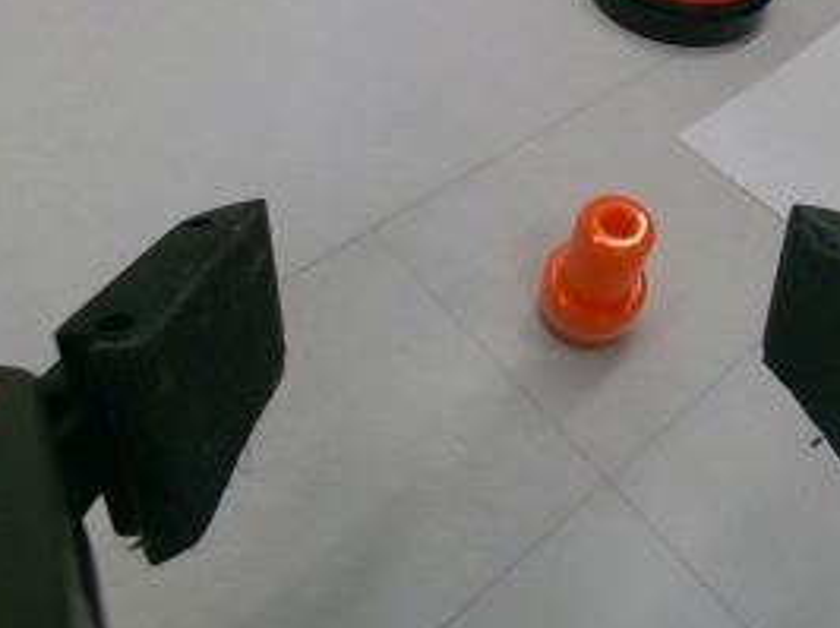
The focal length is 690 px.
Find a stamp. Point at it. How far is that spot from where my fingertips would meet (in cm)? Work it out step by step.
Where the fingertips would meet: pixel (510, 279), depth ≈ 10.8 cm
Stamp: pixel (595, 272), depth ≈ 15.8 cm
Ahead = object depth - fingertip depth = 15.8 - 10.8 = 5.0 cm
Right of the fingertips ≈ 2.2 cm
Down from the fingertips ≈ -0.4 cm
Distance = √(ahead² + right² + down²) = √(5.0² + 2.2² + (-0.4)²) = 5.5 cm
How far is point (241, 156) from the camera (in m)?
0.20
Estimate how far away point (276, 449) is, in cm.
15.4
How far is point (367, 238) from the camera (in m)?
0.19
